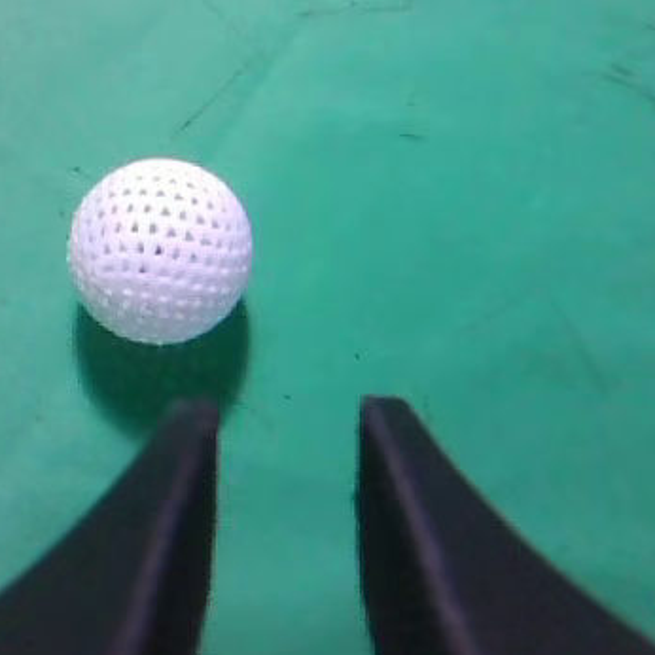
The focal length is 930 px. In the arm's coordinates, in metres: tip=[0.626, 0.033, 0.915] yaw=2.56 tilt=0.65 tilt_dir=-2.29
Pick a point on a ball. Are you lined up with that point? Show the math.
Ball: pixel (161, 233)
Where the gripper would land if lowered vertically: (241, 480)
Error right in the picture ~ -0.020 m
Error up in the picture ~ 0.045 m
Picture right, in the arm's axes = (cos(yaw), sin(yaw)) = (cos(2.56), sin(2.56)) = (-0.836, 0.549)
Picture up, in the arm's axes = (-sin(yaw), cos(yaw)) = (-0.549, -0.836)
Move = error right * picture right + error up * picture up = -0.020 * (-0.836, 0.549) + 0.045 * (-0.549, -0.836) = (-0.008, -0.049) m
New position = tip + move = (0.626, 0.033) + (-0.008, -0.049) = (0.618, -0.016) m
Length of the move = sqrt((-0.008)**2 + (-0.049)**2) = 0.050 m
Lined up (within 0.02 m)? 0.050 >= 0.02, so no
